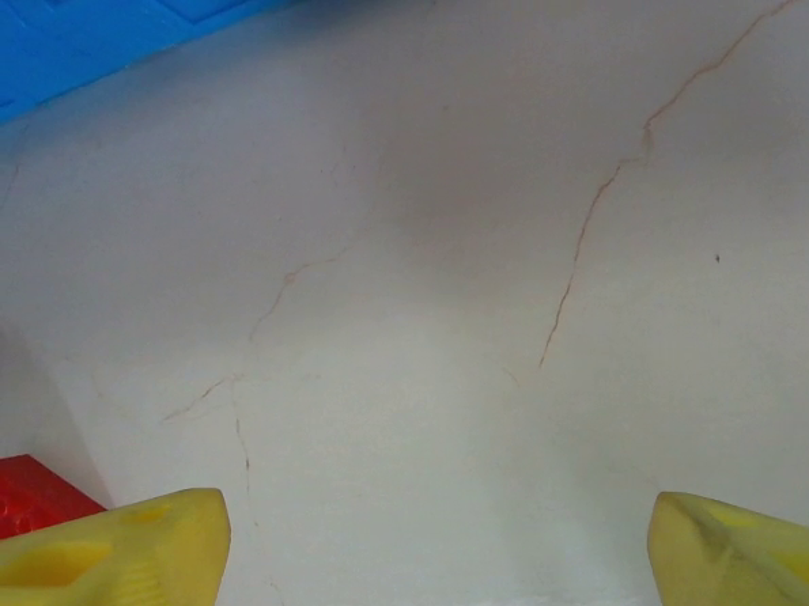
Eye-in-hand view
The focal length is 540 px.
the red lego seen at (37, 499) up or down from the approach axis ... down
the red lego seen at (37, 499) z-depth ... 0.22 m
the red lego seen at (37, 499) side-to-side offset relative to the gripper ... left by 0.17 m
